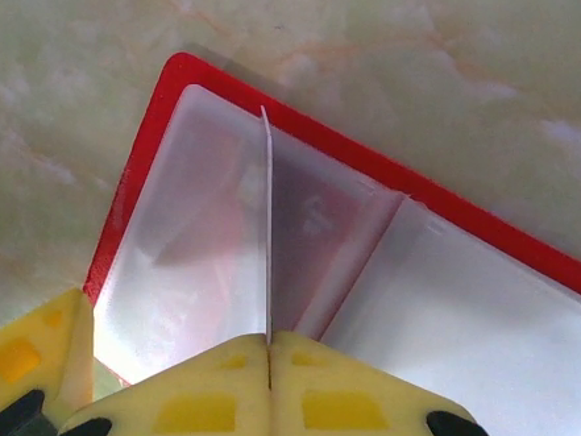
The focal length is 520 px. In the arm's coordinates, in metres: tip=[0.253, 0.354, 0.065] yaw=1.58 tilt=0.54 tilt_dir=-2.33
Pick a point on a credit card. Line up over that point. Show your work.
Credit card: at (269, 225)
Spot straight below the gripper: (338, 284)
Error right in the picture ~ -0.018 m
Error up in the picture ~ 0.015 m
Picture right, in the arm's axes = (cos(yaw), sin(yaw)) = (cos(1.58), sin(1.58)) = (-0.009, 1.000)
Picture up, in the arm's axes = (-sin(yaw), cos(yaw)) = (-1.000, -0.009)
Move = error right * picture right + error up * picture up = -0.018 * (-0.009, 1.000) + 0.015 * (-1.000, -0.009) = (-0.015, -0.018) m
Target = tip + move = (0.253, 0.354) + (-0.015, -0.018) = (0.238, 0.336) m
Length of the move = sqrt((-0.015)**2 + (-0.018)**2) = 0.023 m
Lined up already (within 0.02 m)? 0.023 >= 0.02, so no
